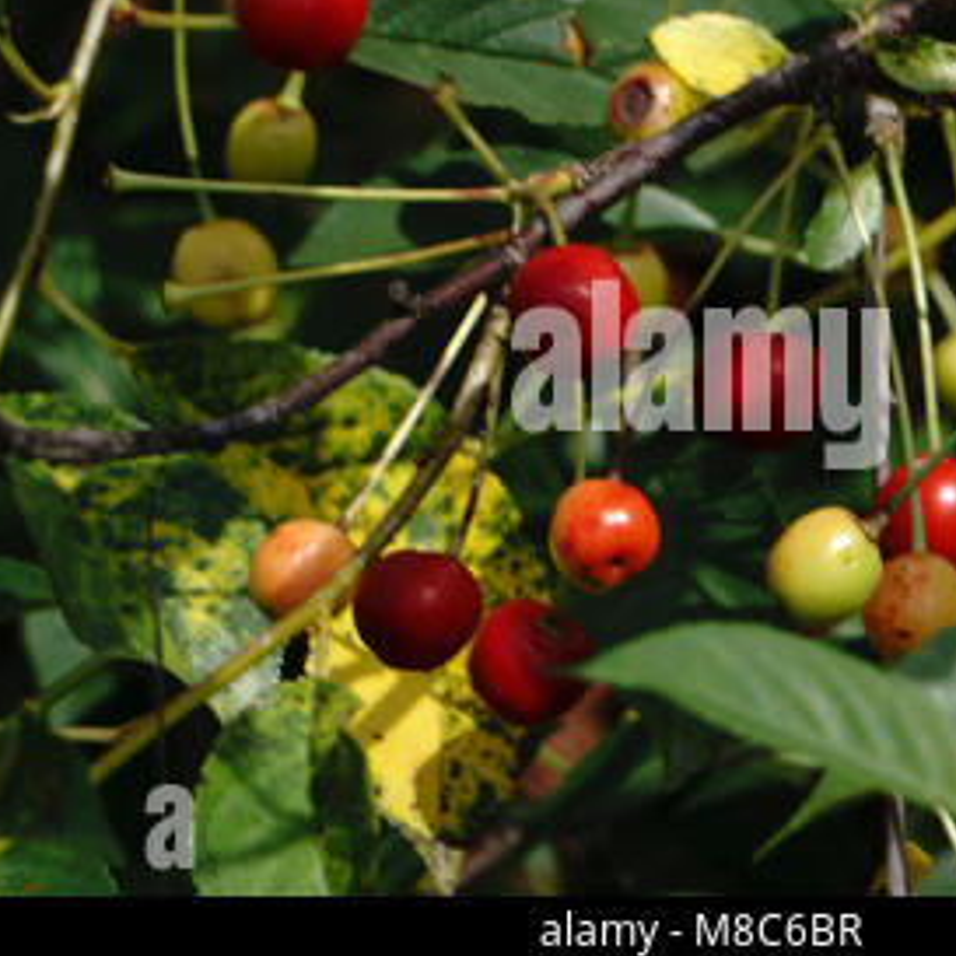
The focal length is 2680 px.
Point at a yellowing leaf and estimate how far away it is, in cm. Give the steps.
Location: (716, 50)
Edges: (653, 43), (782, 57)
Apparent size = √((782 − 653)² + (57 − 43)²) = 130 px
True size ≈ 1.1 cm
Depth = focal length × true size ÷ apparent size = 2680 × 1.1 ÷ 130 = 22.7 cm
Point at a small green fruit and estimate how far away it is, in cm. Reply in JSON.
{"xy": [824, 569], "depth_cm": 20.9}
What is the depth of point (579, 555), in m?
0.212
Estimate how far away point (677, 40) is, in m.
0.228
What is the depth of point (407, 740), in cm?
22.7
